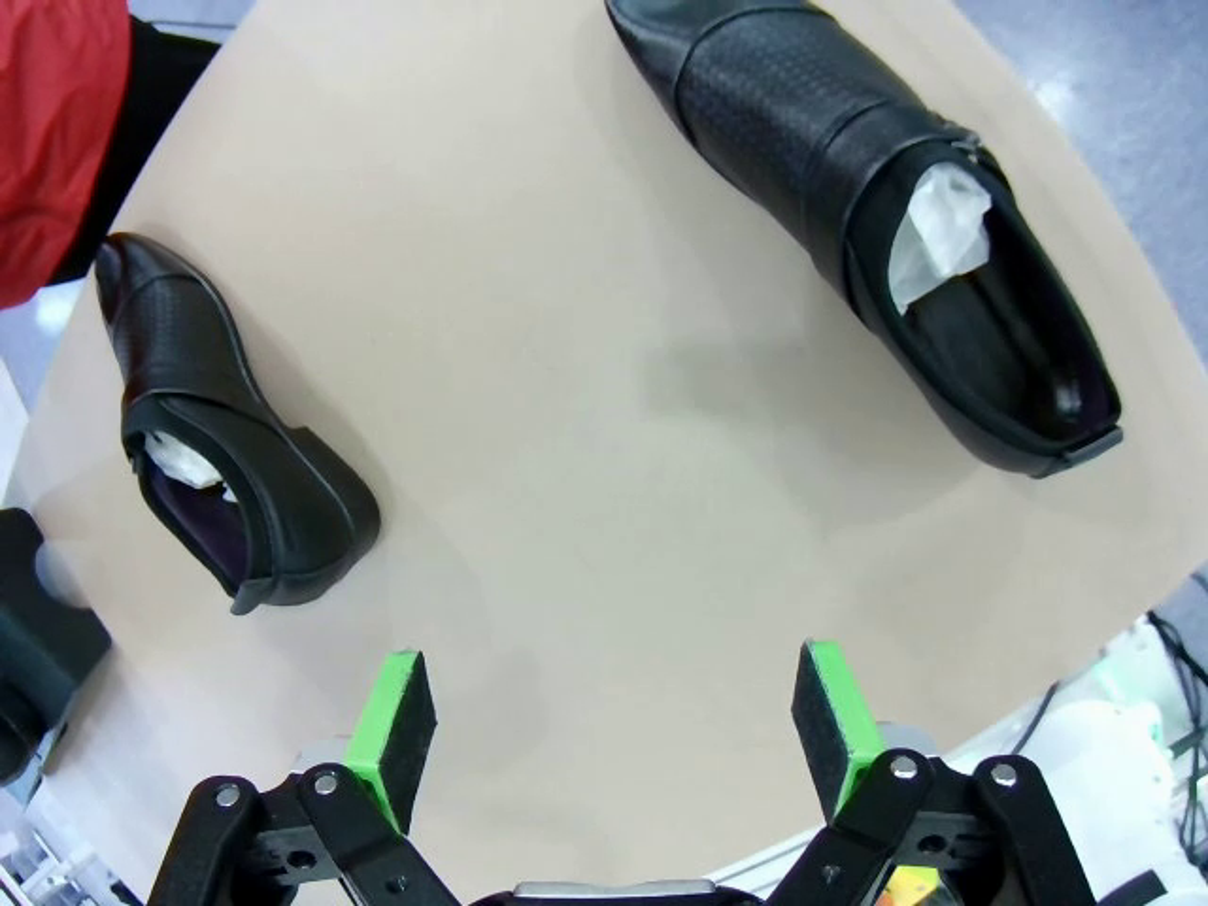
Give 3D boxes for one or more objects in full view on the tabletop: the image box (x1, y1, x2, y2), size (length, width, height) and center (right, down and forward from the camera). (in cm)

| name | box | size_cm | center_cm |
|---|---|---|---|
| black leather shoe | [96, 234, 379, 613] | [26.4, 7.8, 9.4] | [-23.0, -3.1, 32.7] |

